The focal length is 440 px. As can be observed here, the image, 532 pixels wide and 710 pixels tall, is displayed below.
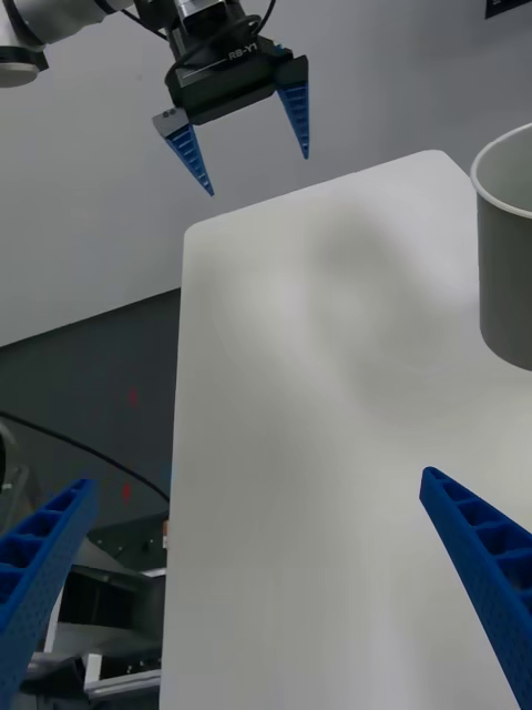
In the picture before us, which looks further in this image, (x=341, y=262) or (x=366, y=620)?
(x=341, y=262)

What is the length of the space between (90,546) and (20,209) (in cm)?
152.8

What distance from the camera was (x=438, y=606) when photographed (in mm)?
400

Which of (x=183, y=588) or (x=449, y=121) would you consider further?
(x=449, y=121)

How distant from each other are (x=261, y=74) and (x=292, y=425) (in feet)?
1.335

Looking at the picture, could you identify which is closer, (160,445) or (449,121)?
(160,445)

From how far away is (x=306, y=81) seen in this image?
1.454 feet

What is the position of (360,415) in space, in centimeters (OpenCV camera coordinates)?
(12.6, 7.3, 56.0)

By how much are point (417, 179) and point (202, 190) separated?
1.109 meters

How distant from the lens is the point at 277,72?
44.4cm

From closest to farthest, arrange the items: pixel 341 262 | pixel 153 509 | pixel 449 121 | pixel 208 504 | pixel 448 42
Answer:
pixel 208 504, pixel 341 262, pixel 153 509, pixel 448 42, pixel 449 121

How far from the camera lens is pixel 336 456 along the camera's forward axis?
0.530 metres

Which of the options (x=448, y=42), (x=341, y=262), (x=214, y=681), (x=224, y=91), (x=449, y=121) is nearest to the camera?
(x=214, y=681)

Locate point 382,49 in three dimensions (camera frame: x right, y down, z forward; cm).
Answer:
(42.5, -109.0, 152.1)

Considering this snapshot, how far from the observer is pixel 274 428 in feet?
1.900

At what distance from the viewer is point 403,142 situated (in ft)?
5.808

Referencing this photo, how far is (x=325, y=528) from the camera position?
0.475 m

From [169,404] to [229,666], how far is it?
1.304m

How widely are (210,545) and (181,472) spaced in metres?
0.109

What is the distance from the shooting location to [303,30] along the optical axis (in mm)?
1449

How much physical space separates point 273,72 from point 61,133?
1.437 meters

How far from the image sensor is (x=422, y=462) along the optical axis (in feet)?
1.628

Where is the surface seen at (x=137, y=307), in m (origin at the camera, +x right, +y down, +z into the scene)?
(-0.608, -0.246, 2.132)
